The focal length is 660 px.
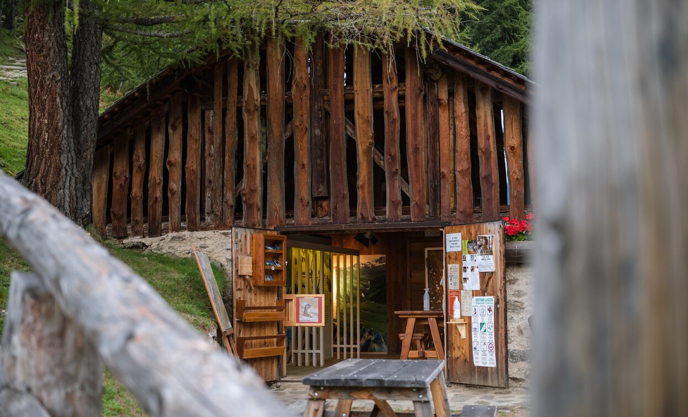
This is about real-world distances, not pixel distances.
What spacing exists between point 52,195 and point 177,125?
94.5 inches

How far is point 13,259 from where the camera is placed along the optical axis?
6.82 metres

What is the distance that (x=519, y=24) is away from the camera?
16656mm

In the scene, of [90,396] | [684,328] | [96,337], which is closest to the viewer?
[684,328]

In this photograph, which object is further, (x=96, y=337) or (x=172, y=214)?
(x=172, y=214)

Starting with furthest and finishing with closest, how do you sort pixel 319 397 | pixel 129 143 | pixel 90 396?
pixel 129 143 → pixel 319 397 → pixel 90 396

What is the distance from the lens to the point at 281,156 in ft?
31.1

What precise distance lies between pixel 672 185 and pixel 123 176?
9965 millimetres

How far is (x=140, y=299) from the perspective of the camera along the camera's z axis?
1.42m

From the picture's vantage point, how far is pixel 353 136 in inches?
362

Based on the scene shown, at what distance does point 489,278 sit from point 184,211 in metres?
4.85

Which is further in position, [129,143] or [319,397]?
[129,143]

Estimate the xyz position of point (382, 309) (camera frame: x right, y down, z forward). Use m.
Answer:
(0.84, 2.22, 14.51)

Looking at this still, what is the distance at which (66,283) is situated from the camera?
1.61 m

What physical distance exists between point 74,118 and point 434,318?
5.61 m

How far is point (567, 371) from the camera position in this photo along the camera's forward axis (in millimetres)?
938

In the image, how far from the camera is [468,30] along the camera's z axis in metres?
12.5

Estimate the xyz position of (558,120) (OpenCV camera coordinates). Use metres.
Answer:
(0.32, -0.13, 0.98)

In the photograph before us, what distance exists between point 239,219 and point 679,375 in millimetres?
9070

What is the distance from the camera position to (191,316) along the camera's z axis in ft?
25.8

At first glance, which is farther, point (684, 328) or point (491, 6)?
point (491, 6)

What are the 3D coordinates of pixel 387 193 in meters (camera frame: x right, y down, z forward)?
(0.59, -0.20, 8.93)

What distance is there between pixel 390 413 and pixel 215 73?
6.63 m
